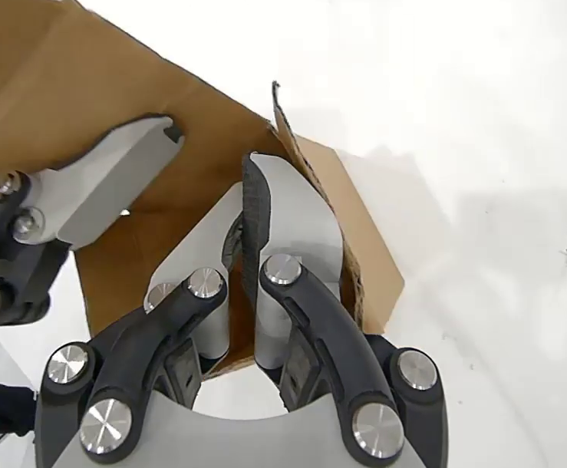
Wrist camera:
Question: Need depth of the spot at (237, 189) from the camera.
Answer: About 11.9 centimetres.

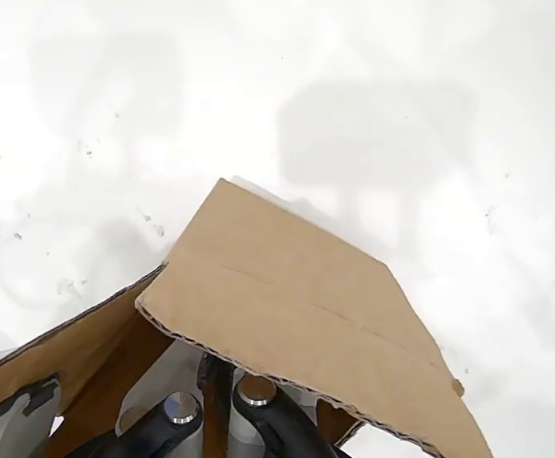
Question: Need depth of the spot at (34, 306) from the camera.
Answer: About 20.3 centimetres.

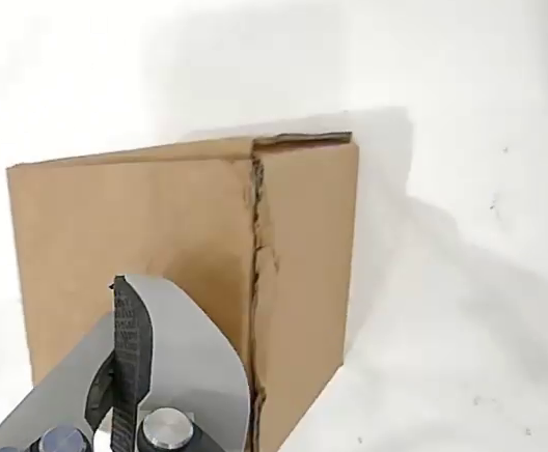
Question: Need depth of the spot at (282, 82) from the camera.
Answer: About 19.1 centimetres.

